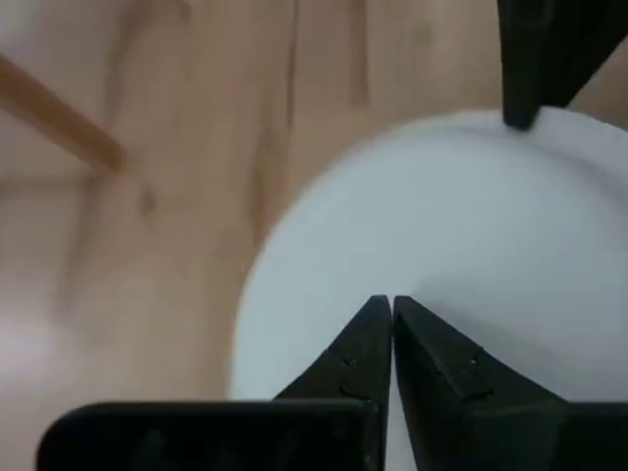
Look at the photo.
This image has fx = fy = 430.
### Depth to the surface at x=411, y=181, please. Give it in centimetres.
I'd say 12.3 cm.

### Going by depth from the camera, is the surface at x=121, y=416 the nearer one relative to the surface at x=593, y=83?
yes

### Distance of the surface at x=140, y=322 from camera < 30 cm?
yes

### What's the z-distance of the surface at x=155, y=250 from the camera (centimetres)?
That's 22.7 cm.

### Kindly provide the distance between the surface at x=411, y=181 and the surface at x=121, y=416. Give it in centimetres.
Around 10.2 cm.

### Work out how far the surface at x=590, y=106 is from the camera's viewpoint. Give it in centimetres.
18.6 cm, roughly.

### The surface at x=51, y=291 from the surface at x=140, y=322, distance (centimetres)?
They're about 6.1 cm apart.

